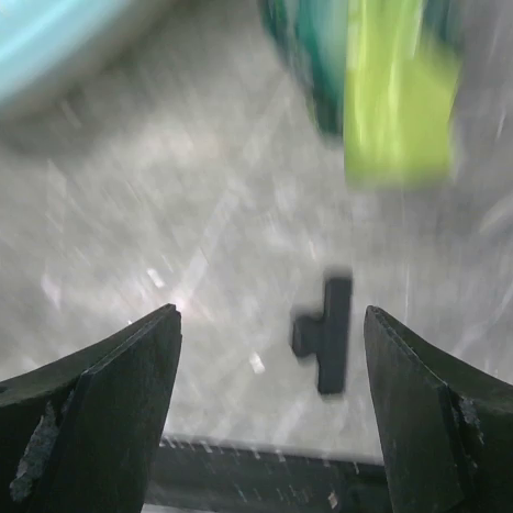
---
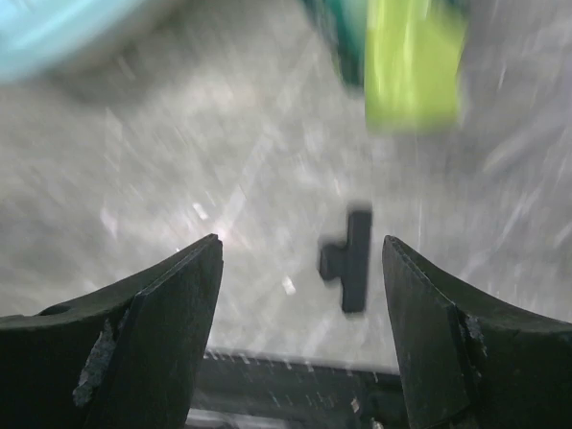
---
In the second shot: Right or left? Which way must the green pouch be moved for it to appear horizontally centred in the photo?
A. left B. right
A

